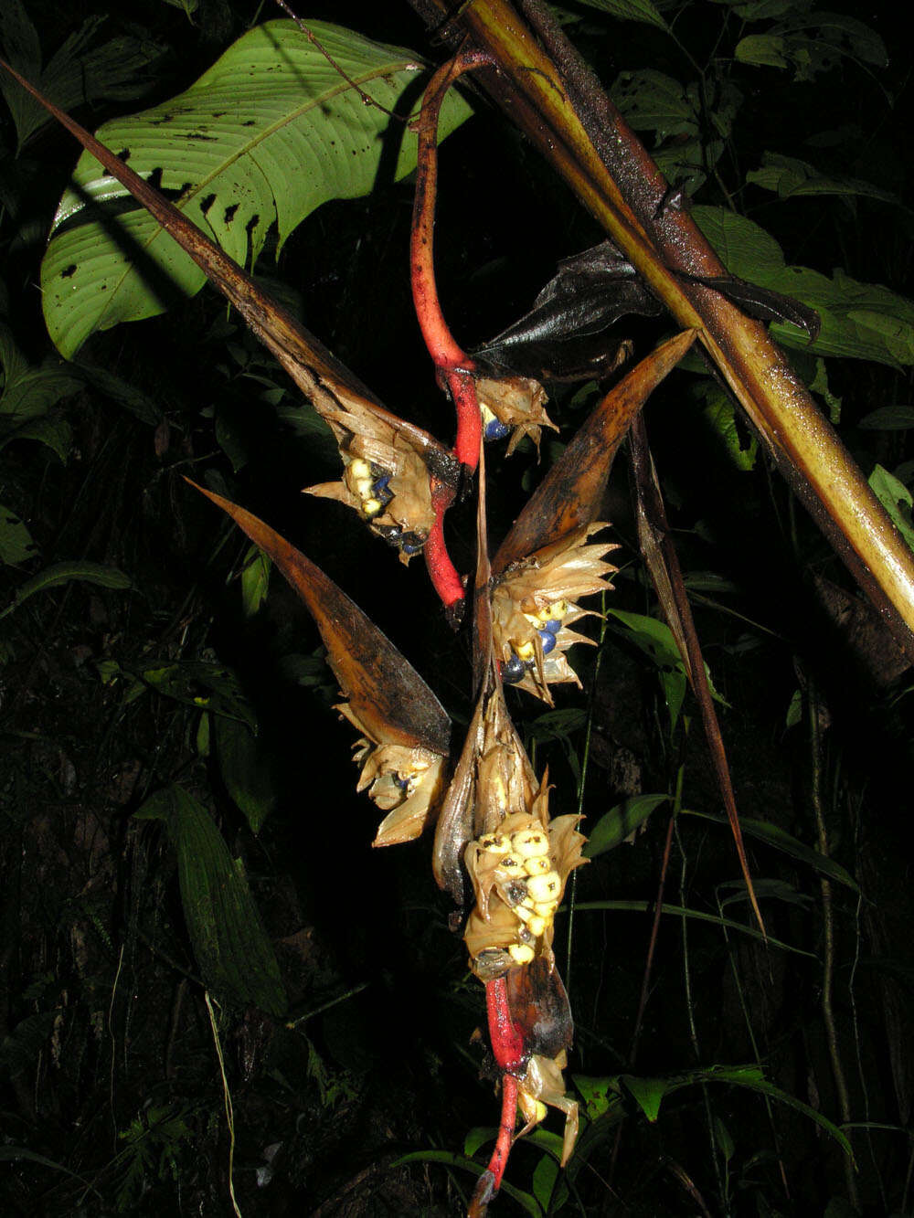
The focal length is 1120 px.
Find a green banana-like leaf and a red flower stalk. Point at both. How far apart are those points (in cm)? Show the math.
Green banana-like leaf: at (228, 167), depth ~ 52.1 cm
Red flower stalk: at (424, 263), depth ~ 37.7 cm
Offset in the image plane ~ 13.0 cm
Depth offset = 52.1 - 37.7 = 14.4 cm
Distance = sqrt(offset in the image plane**2 + depth offset**2) = sqrt(13.0**2 + 14.4**2) = 19.4 cm
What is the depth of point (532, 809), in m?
0.342
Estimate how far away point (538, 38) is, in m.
0.372
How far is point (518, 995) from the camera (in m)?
0.333
